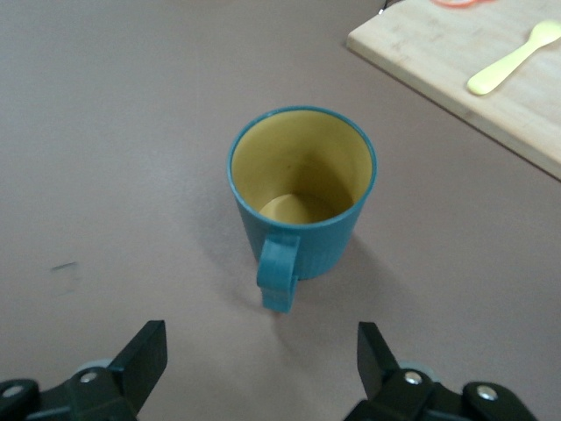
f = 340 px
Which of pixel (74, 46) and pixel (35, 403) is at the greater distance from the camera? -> Pixel (74, 46)
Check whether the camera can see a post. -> No
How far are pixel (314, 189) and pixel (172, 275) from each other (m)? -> Approximately 0.127 m
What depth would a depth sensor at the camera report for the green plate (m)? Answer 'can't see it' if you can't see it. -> can't see it
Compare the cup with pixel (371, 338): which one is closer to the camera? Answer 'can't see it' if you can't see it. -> Pixel (371, 338)
